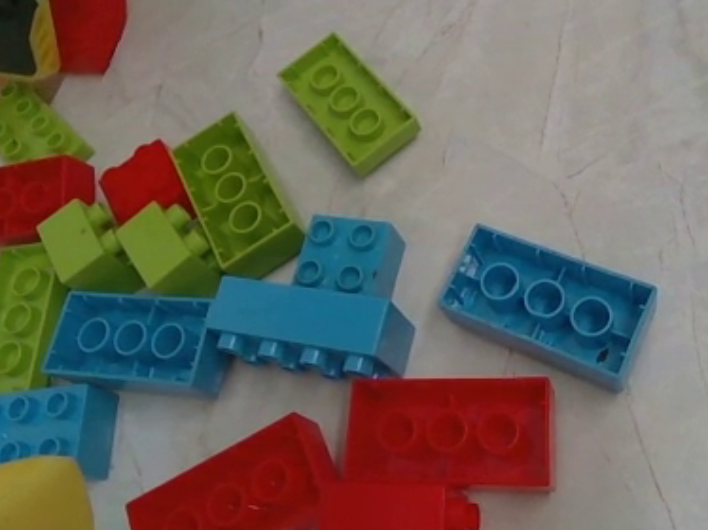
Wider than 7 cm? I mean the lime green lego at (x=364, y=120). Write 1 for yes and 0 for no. 0
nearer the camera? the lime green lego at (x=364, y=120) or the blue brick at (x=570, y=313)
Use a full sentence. The nearer to the camera, of the lime green lego at (x=364, y=120) and the blue brick at (x=570, y=313), is the blue brick.
